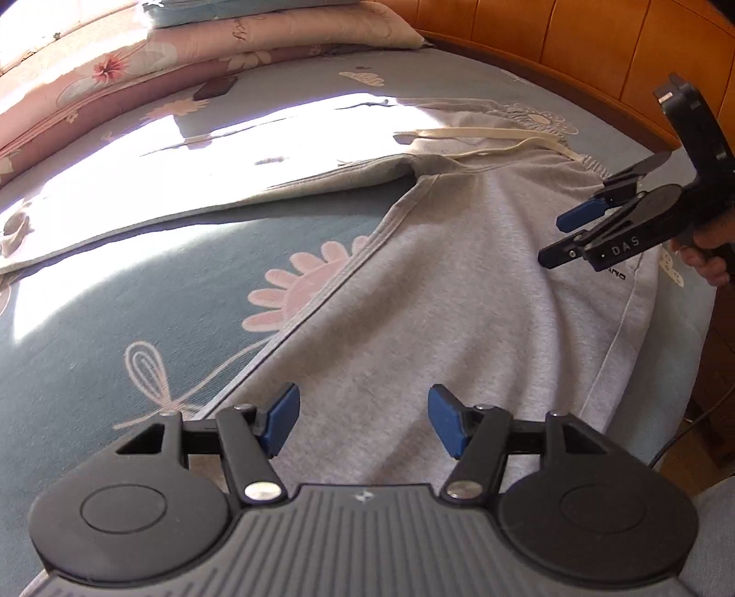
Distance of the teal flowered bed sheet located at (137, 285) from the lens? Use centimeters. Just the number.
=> 22.8
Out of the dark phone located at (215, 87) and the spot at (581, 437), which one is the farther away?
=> dark phone located at (215, 87)
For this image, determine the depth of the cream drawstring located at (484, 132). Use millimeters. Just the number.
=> 345
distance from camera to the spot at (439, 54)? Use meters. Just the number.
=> 0.629
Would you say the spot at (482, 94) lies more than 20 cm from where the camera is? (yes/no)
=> yes
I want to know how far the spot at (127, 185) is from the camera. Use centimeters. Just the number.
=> 30.6
